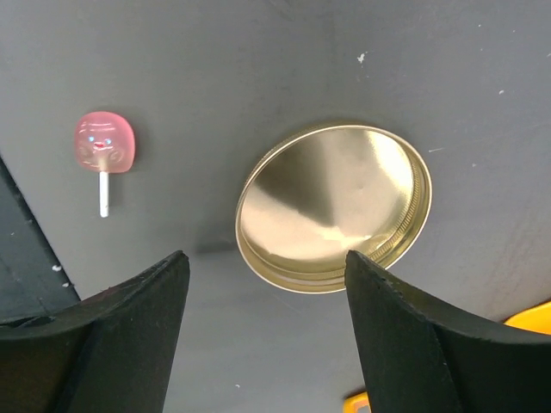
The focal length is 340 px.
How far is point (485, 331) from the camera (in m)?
0.064
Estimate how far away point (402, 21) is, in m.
0.117
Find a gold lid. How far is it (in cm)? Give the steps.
Pixel: (341, 188)
Edges: (240, 250), (423, 162)
Size in pixels = √((423 - 240)² + (250 - 162)²) = 203 px
Physical size ≈ 8.9 cm
Depth = focal length × physical size / size in pixels = 340 × 8.9 / 203 = 14.9 cm
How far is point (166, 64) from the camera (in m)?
0.113
